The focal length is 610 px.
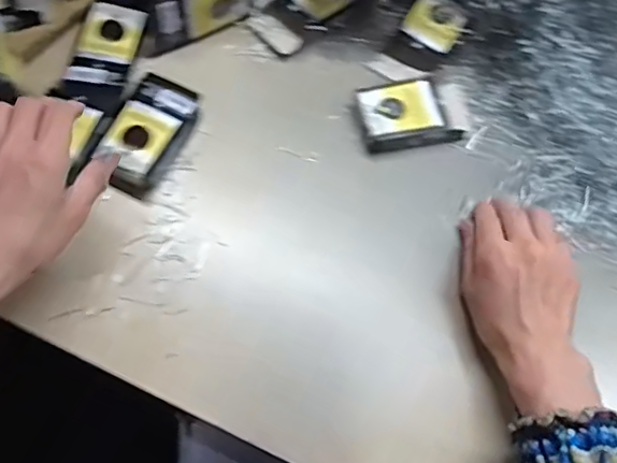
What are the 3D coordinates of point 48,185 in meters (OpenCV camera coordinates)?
(-0.165, -0.029, 0.375)

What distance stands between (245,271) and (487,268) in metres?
0.180

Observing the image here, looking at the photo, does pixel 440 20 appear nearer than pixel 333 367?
No

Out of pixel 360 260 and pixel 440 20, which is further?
pixel 440 20

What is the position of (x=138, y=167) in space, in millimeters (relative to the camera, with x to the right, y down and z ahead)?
(-134, -51, 472)

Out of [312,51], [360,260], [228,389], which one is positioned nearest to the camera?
[228,389]

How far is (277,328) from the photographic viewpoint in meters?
0.471

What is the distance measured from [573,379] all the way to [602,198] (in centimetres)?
18.5

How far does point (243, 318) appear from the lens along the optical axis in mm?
469

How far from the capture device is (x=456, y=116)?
556 millimetres

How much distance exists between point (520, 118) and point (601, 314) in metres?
0.180

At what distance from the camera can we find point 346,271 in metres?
0.499

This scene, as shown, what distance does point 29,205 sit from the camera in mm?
365

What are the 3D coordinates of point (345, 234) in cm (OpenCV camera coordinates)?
(3.0, 0.3, 51.5)

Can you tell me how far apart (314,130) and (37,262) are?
268 millimetres

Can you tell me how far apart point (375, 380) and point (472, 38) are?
341 millimetres

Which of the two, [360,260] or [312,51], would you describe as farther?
[312,51]

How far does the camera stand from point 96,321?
1.458ft

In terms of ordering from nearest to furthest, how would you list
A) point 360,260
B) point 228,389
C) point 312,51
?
point 228,389 < point 360,260 < point 312,51

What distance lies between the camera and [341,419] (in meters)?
0.446

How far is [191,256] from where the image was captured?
477 mm

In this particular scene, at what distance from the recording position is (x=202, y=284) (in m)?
0.471

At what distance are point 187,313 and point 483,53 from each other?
1.217 feet
